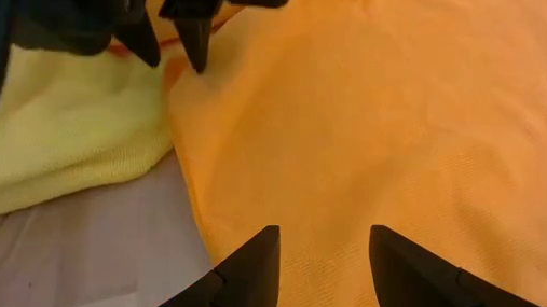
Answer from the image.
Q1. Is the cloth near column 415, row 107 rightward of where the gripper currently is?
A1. yes

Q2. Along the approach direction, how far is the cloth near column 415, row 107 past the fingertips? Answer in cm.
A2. 15.7 cm

